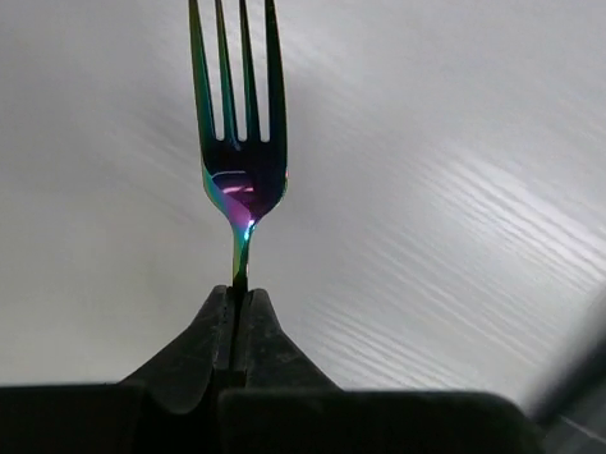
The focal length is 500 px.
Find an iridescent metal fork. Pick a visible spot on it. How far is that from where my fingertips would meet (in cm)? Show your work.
Where the fingertips would meet: at (243, 294), depth ≈ 14.9 cm
Iridescent metal fork: at (243, 169), depth ≈ 13.2 cm
Ahead = object depth − fingertip depth = 13.2 − 14.9 = -1.7 cm
Right of the fingertips ≈ 0.1 cm
Down from the fingertips ≈ -3.5 cm
Distance = √(ahead² + right² + down²) = √((-1.7)² + 0.1² + (-3.5)²) = 3.9 cm
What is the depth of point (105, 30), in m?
0.17
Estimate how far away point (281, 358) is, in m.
0.09
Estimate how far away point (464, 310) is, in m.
0.19
